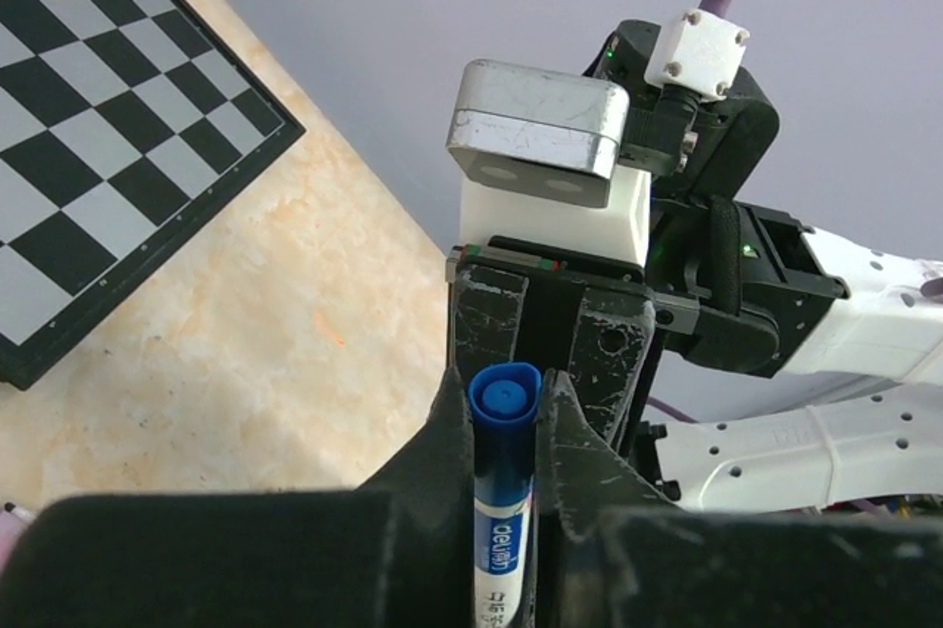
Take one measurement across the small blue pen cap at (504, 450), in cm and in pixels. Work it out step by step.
Actual size ≈ 3.1 cm
Opposite edges: (504, 364), (504, 504)
Size in pixels = 504 − 364 = 140 px
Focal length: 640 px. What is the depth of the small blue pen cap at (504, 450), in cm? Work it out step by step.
Distance from the camera = focal length × actual size / size in pixels = 640 × 3.1 / 140 = 14.2 cm
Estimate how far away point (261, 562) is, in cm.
3.6
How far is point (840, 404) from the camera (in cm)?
42.4
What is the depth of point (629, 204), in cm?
18.4
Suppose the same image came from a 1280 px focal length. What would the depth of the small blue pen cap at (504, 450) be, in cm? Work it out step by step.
Distance from the camera = focal length × actual size / size in pixels = 1280 × 3.1 / 140 = 28.3 cm
